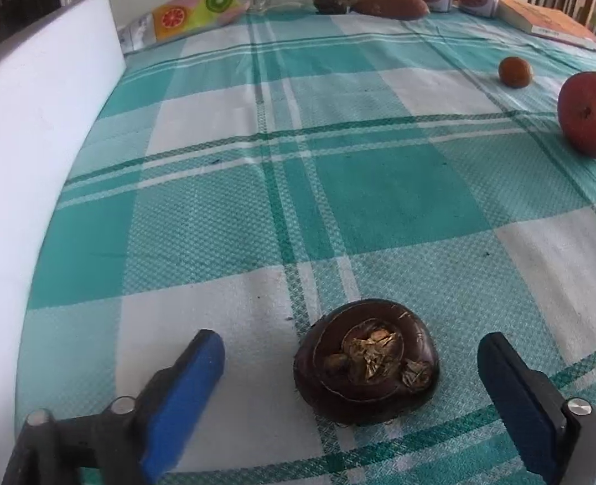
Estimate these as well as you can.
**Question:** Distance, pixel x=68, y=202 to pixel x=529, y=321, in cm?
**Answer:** 26.1

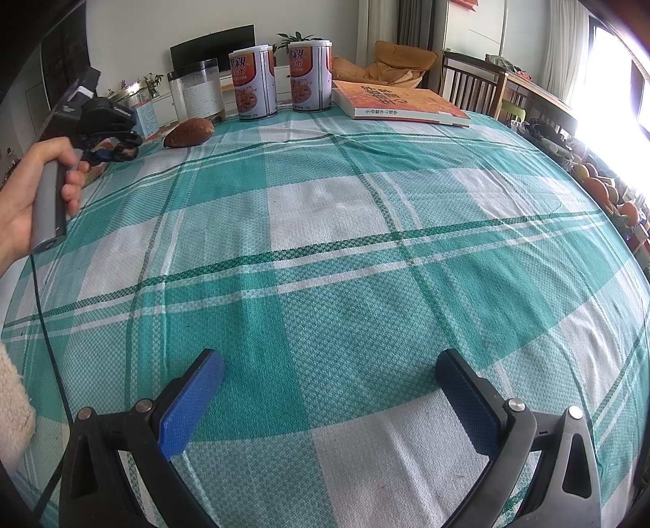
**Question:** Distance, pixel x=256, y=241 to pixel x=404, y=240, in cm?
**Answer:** 9.5

